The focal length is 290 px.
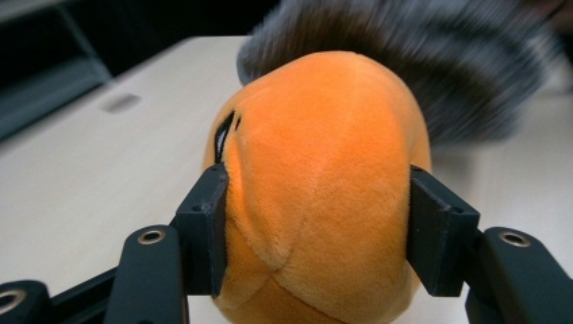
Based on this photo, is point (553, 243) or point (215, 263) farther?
point (553, 243)

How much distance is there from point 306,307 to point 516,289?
4.8cm

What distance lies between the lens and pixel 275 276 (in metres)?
0.080

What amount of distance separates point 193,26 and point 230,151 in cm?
138.9

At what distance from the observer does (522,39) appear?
0.135 metres

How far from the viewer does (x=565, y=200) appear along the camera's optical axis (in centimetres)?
18.4

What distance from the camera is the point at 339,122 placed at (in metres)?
0.083

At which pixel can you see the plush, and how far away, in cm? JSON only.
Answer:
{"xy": [325, 155], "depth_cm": 8.0}

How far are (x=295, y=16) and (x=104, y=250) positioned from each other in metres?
0.219

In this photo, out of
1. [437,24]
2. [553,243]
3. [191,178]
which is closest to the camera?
[437,24]

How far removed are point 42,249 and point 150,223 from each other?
0.309 ft

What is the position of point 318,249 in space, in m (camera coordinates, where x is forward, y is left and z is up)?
(0.078, -0.008, -0.023)

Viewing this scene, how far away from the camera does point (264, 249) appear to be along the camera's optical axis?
7.9 cm

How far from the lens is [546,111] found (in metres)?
0.245

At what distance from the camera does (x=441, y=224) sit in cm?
7.2

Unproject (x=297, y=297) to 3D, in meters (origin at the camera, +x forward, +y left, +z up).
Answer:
(0.080, -0.003, -0.037)

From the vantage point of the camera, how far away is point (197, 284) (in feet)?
0.248

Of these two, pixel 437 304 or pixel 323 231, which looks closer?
pixel 323 231
